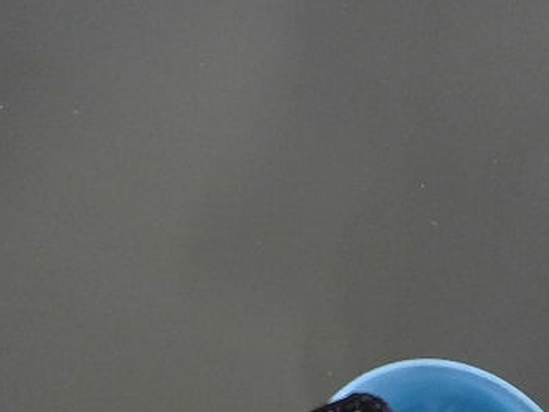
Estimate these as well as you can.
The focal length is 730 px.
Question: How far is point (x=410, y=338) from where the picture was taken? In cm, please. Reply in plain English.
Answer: From where the picture was taken, point (x=410, y=338) is about 28.2 cm away.

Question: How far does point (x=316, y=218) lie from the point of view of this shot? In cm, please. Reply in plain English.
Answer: From the viewpoint of this photo, point (x=316, y=218) is 30.4 cm away.

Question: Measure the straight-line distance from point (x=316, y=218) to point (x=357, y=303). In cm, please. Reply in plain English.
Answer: The distance separating point (x=316, y=218) and point (x=357, y=303) is roughly 3.9 cm.

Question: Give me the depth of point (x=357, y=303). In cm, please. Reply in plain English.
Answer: Measured from the camera, point (x=357, y=303) is 29.1 cm away.

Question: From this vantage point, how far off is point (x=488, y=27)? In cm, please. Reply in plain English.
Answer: The z-distance from the camera to point (x=488, y=27) is 30.4 cm.

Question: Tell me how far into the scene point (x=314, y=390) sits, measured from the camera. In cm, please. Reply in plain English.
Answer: The range from the camera to point (x=314, y=390) is 28.7 cm.

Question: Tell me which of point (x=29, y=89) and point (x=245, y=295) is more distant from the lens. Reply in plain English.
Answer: Of the two, point (x=29, y=89) and point (x=245, y=295), the farther is point (x=29, y=89).

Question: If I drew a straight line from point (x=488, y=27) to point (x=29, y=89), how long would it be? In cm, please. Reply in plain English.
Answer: Measured point to point, point (x=488, y=27) and point (x=29, y=89) are 22.0 cm apart.

